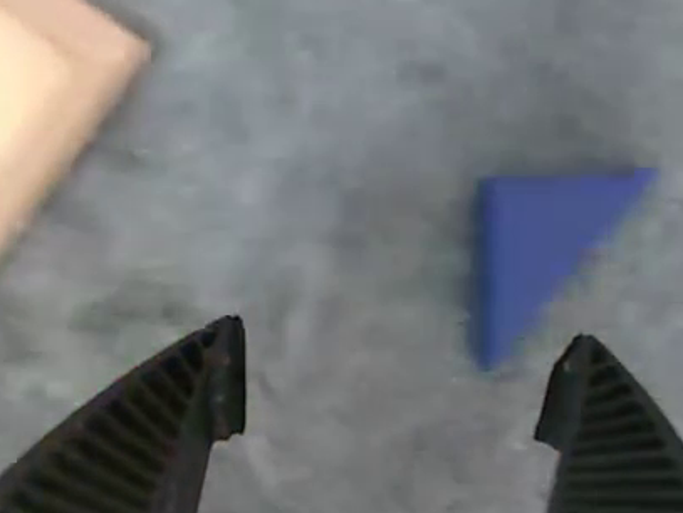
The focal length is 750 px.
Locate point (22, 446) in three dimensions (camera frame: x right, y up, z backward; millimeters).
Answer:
(-73, -44, -173)

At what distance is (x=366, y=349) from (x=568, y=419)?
0.298 feet

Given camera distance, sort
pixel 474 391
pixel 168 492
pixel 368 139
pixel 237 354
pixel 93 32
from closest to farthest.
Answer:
1. pixel 168 492
2. pixel 237 354
3. pixel 93 32
4. pixel 368 139
5. pixel 474 391

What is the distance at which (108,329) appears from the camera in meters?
0.17

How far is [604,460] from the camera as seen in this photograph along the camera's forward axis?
0.10 m

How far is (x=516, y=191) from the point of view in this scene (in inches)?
7.48

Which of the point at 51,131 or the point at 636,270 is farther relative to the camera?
the point at 636,270

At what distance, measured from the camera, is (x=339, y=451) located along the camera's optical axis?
19.8 centimetres

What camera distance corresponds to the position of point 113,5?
15.9 cm

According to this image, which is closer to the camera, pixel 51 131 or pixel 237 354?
pixel 237 354

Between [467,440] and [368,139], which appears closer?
[368,139]

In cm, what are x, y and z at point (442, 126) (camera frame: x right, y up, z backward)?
(2.5, 3.2, -18.8)

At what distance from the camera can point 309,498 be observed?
19.8 cm

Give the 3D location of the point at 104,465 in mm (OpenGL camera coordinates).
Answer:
(-29, -25, -92)

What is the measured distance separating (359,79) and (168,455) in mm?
110

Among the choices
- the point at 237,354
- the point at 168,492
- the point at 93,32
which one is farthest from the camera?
the point at 93,32

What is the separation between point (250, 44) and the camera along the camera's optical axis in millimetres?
169

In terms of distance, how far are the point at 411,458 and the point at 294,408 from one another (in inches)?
1.45

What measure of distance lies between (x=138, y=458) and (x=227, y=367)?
0.02m

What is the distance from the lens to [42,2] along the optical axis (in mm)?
147

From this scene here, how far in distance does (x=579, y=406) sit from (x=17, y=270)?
119 millimetres

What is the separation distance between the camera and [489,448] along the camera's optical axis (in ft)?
0.70

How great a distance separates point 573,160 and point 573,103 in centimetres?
1.5
